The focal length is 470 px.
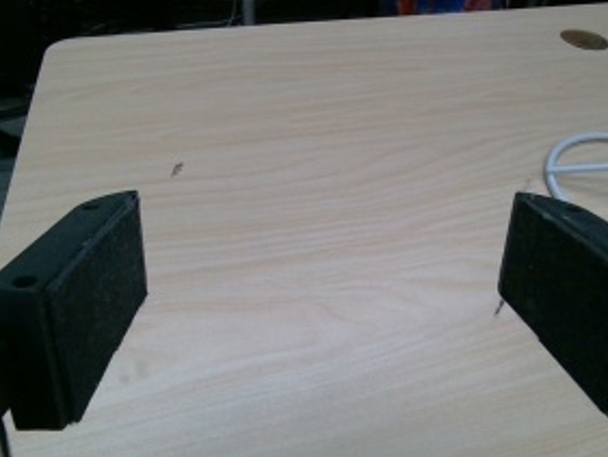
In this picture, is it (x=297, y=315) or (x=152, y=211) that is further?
(x=152, y=211)

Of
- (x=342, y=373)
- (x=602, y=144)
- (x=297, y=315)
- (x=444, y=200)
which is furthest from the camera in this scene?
(x=602, y=144)

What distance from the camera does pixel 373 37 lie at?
0.485m

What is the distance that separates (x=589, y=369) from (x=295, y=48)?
432 millimetres

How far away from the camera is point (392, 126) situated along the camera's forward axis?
37.9cm

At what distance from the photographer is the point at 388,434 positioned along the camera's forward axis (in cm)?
21.5

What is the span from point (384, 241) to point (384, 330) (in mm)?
63

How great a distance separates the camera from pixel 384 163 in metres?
0.346

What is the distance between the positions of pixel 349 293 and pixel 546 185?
0.180 meters

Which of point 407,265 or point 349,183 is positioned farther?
point 349,183

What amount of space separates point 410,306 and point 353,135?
0.157 meters

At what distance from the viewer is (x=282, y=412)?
0.718 feet

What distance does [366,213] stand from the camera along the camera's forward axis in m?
0.310

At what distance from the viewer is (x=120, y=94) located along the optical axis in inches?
15.38

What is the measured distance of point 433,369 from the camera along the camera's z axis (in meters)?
0.238

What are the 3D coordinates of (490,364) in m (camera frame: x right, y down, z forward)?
(0.095, 0.069, 0.241)

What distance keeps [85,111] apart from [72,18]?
1.630 metres

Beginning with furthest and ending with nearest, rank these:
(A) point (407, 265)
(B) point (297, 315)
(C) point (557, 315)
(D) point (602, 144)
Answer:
(D) point (602, 144) > (A) point (407, 265) > (B) point (297, 315) > (C) point (557, 315)

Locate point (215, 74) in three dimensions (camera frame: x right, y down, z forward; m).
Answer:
(-0.080, -0.138, 0.418)

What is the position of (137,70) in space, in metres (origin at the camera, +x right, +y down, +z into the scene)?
(-0.150, -0.143, 0.417)

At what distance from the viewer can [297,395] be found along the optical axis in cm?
22.4

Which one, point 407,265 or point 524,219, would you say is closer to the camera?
point 524,219

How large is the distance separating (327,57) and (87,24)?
1621 mm
